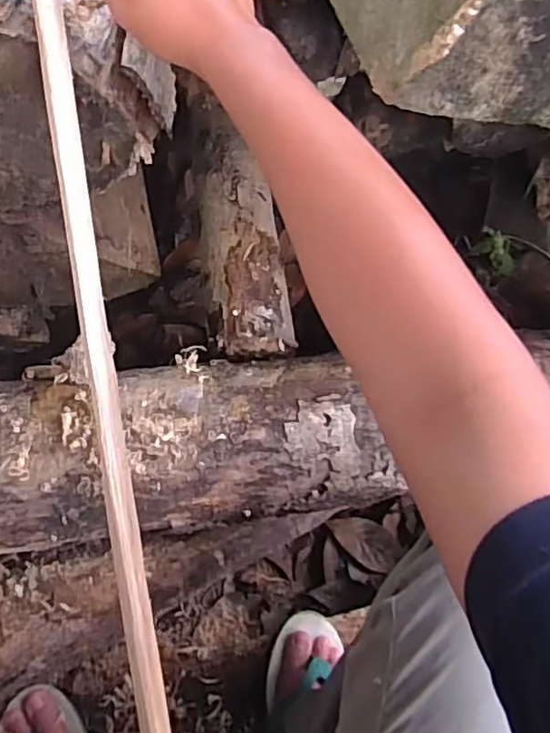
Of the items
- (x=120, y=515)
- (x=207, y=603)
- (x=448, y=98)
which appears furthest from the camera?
(x=207, y=603)

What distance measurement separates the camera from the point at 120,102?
44.5 cm

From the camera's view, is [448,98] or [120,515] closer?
[448,98]

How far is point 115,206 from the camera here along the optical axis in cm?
84.0

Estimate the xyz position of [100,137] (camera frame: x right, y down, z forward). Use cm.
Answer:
(-13.9, -18.4, 46.1)

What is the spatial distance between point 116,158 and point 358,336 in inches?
10.80

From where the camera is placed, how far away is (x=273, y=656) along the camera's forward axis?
30.97 inches

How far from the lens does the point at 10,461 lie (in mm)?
611

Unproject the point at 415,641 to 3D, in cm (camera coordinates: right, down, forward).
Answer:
(9.4, 18.1, 44.5)

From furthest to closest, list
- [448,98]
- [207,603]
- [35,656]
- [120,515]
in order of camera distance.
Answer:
[207,603]
[35,656]
[120,515]
[448,98]

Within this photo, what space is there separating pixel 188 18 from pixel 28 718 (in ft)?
2.421

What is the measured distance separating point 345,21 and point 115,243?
50.2cm

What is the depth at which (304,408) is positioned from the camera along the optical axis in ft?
2.149

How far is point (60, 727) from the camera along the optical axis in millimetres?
727

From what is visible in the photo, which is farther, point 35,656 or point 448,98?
point 35,656

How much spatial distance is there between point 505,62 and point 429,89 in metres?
0.050

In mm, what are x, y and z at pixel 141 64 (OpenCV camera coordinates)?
(-102, -232, 438)

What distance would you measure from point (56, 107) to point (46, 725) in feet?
2.170

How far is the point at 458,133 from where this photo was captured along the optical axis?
69.5 centimetres

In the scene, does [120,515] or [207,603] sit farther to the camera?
[207,603]

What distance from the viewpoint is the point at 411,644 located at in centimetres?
44.7

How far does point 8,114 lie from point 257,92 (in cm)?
24.4

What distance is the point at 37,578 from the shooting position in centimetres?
71.2
